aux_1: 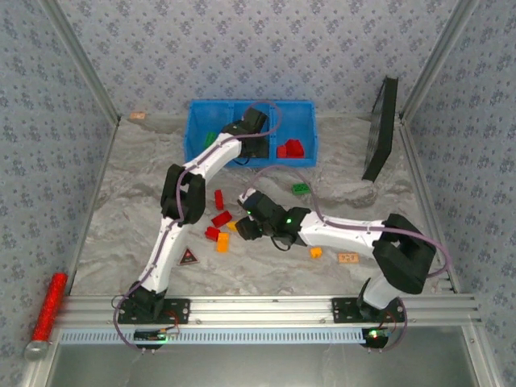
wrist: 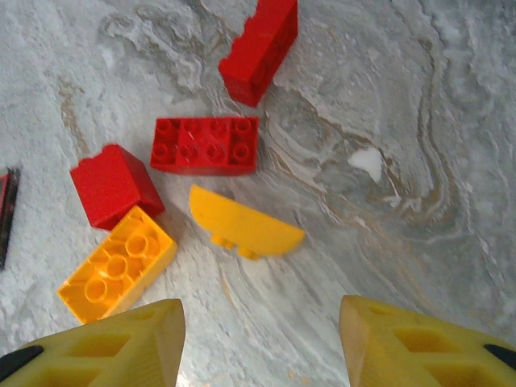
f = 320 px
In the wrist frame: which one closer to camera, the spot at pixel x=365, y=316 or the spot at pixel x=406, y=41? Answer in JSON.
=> {"result": "spot at pixel x=365, y=316"}
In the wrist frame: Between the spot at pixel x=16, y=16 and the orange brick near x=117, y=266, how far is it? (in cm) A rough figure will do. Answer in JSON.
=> {"result_cm": 23}
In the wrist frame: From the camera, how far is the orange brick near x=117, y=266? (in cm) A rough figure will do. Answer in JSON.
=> {"result_cm": 17}
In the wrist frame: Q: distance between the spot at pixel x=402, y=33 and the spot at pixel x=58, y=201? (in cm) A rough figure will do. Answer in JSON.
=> {"result_cm": 26}
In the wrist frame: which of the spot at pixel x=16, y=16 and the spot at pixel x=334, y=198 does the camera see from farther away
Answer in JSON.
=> {"result": "spot at pixel x=16, y=16"}
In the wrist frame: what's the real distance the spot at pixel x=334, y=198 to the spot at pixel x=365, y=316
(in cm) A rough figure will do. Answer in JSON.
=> {"result_cm": 12}
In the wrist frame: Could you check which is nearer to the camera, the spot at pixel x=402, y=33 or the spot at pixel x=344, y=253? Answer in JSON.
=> {"result": "spot at pixel x=344, y=253"}
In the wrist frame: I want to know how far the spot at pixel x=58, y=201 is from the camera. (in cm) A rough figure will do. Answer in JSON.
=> {"result_cm": 21}
